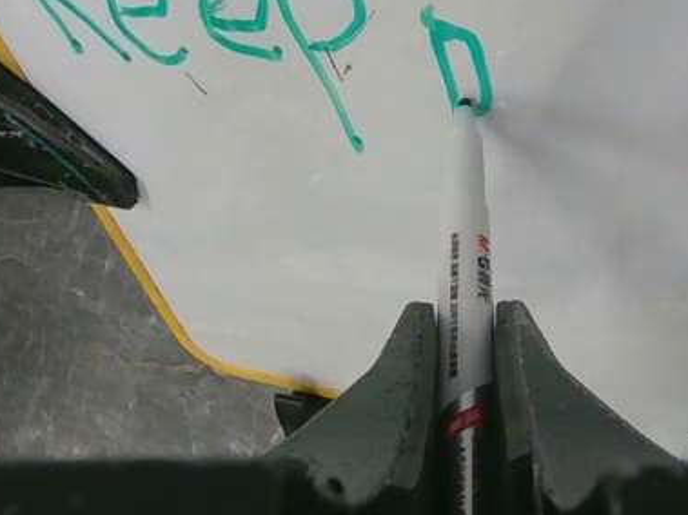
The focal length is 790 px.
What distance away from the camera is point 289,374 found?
305 millimetres

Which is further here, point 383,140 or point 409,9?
point 383,140

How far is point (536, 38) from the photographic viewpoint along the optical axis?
15.6 centimetres

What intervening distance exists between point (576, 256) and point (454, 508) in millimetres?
114

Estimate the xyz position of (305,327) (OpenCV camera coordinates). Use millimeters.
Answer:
(-12, 24, 276)

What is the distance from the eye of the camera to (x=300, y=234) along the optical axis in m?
0.24

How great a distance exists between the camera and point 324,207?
226 millimetres

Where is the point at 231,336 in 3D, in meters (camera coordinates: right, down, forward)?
(-0.040, 0.029, 0.302)

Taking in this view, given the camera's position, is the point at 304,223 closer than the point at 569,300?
No

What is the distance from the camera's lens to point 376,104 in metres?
0.19

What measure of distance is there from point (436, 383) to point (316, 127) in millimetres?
107

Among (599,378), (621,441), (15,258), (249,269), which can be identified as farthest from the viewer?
(15,258)

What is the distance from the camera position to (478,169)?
15.6 cm

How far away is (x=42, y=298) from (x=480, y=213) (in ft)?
1.03

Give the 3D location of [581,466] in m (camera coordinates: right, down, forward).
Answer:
(0.023, 0.020, 0.072)

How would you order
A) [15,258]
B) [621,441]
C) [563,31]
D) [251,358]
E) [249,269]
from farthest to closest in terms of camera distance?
[15,258], [251,358], [249,269], [563,31], [621,441]

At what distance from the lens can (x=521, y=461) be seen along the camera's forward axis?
0.254 ft

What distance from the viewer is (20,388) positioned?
41.6cm

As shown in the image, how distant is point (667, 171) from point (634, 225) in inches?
0.77

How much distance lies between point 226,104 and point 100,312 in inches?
8.22

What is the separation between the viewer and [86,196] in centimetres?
25.8

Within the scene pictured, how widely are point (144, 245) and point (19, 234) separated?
16.1cm
